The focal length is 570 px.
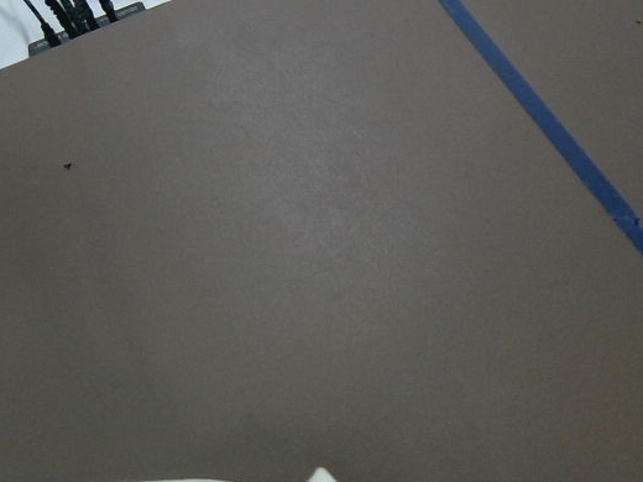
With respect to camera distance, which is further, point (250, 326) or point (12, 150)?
point (12, 150)

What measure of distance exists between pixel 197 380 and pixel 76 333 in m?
0.058

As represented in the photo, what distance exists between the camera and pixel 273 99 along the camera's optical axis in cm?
28.7

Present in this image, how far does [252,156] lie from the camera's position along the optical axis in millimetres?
273

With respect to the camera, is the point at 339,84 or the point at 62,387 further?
the point at 339,84

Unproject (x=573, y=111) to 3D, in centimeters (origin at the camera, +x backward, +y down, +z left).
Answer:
(-27.6, -6.2, -12.0)

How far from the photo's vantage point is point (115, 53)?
30.4cm

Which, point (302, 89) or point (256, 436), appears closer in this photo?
point (256, 436)

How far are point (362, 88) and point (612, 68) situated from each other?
0.123 m

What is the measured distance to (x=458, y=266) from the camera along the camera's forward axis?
24.6 cm

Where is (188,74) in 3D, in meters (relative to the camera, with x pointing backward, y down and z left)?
(-0.296, -0.088, 0.070)

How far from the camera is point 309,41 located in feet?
0.989

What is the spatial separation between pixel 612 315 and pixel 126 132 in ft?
0.771

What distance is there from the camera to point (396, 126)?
27.7 centimetres

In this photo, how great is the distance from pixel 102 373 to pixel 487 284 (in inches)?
6.45

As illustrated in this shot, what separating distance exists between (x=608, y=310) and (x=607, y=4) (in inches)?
6.69

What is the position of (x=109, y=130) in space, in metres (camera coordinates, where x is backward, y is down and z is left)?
(-0.283, -0.056, 0.107)

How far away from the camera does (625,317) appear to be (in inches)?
9.24

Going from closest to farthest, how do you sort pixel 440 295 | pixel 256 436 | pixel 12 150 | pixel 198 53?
pixel 256 436
pixel 440 295
pixel 12 150
pixel 198 53

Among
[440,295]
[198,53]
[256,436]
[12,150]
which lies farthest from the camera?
[198,53]

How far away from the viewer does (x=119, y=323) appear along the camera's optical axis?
0.793 ft

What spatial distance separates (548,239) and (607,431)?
0.079 m

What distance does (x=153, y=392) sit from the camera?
0.229 metres
